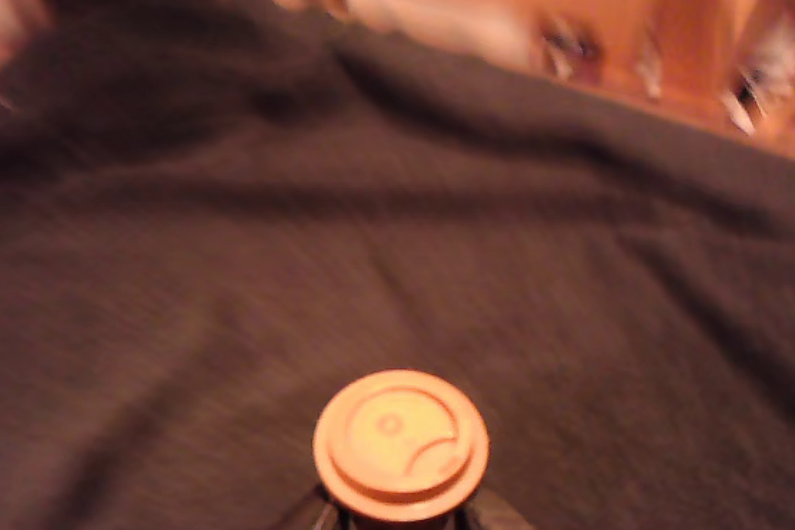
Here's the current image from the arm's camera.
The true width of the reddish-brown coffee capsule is 30 mm.
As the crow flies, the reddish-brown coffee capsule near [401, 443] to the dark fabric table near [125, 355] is 177 mm.
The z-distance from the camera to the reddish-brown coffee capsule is 109 mm.
